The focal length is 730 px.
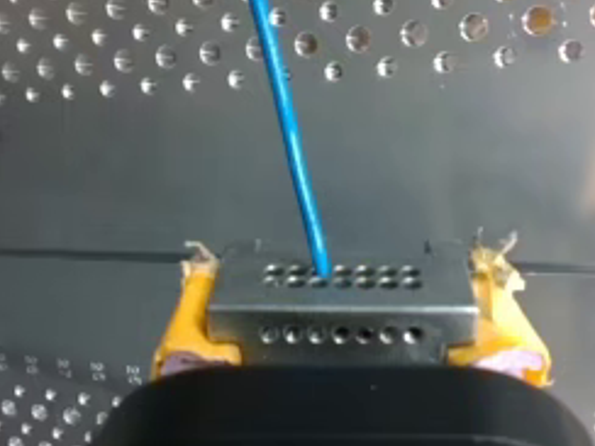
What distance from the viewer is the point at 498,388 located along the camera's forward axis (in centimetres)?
8.2

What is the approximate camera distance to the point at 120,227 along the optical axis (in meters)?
0.318

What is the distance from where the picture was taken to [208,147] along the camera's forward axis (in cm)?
29.0

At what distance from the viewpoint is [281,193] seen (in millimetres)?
281

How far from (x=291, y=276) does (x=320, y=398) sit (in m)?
0.043

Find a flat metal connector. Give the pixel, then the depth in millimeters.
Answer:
(337,305), 115 millimeters

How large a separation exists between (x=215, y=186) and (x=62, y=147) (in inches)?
3.01

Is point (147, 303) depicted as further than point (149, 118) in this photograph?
Yes

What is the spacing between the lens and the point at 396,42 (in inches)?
9.77

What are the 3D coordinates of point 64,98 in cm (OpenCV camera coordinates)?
(-9.7, -5.2, 31.5)

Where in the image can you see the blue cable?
(281, 106)

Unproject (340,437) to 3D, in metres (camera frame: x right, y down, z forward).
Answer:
(0.004, 0.022, 0.076)

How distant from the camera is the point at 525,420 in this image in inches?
3.04

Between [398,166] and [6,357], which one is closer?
[398,166]

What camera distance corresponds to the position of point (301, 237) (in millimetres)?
281

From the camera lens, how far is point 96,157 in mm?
315

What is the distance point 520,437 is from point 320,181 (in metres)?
0.202

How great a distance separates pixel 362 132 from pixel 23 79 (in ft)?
0.509

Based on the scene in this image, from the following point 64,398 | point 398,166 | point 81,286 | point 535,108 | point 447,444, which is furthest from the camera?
point 64,398
